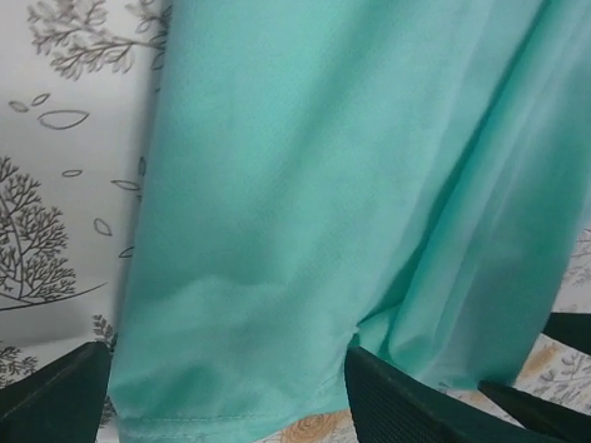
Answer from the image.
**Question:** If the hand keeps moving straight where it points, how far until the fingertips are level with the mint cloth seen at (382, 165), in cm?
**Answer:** About 4.9cm

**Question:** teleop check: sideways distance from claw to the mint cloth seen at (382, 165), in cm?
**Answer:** 5.0cm to the right

